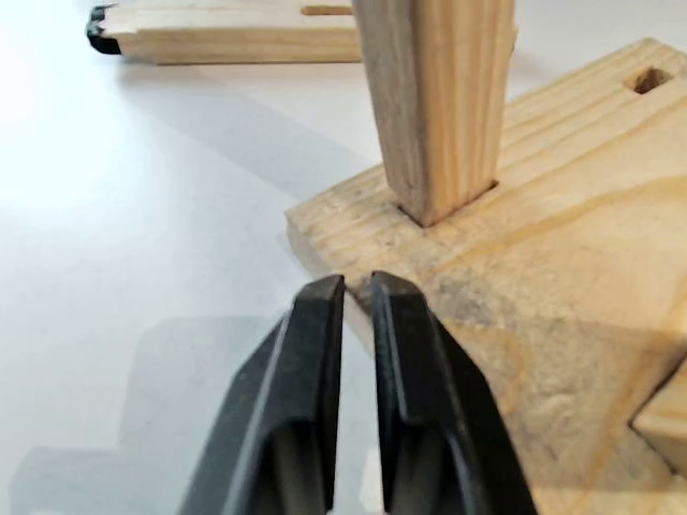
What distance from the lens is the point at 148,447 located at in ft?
0.34

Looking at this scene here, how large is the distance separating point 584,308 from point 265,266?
11.2 cm

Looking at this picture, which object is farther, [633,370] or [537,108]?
[537,108]

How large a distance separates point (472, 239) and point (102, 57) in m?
0.25

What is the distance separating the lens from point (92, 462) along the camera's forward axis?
100 mm

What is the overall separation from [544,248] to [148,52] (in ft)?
0.79

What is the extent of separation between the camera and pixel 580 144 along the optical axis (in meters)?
0.14

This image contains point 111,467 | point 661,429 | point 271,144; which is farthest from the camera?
point 271,144

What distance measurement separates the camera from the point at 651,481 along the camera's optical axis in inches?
3.02

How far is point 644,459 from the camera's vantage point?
7.9 centimetres

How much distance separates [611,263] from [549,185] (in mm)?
36

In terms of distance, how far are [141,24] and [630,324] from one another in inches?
10.84

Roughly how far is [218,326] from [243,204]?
2.34 inches

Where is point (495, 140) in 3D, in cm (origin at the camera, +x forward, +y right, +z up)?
(11.0, 4.9, 4.5)

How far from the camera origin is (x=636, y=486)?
0.08 metres

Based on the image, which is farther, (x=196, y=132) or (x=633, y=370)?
(x=196, y=132)

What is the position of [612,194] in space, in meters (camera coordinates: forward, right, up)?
(0.122, 0.099, 0.029)

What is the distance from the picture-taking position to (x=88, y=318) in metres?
0.12

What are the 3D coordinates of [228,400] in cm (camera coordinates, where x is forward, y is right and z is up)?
(6.1, -2.2, -2.4)

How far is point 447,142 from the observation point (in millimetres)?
98

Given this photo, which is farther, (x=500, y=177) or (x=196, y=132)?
(x=196, y=132)

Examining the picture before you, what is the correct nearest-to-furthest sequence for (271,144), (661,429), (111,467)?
(661,429), (111,467), (271,144)

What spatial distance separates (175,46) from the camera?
0.19m
